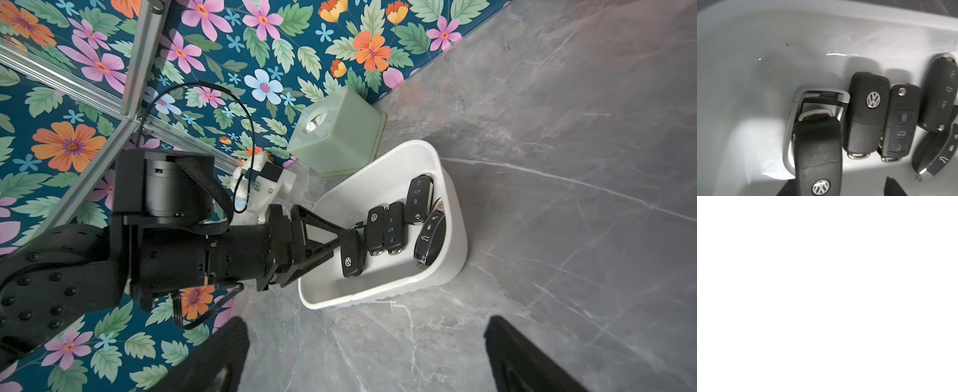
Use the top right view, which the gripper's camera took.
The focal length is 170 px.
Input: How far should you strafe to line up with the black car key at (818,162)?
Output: 0.017 m left
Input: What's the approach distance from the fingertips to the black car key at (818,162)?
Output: approximately 0.017 m
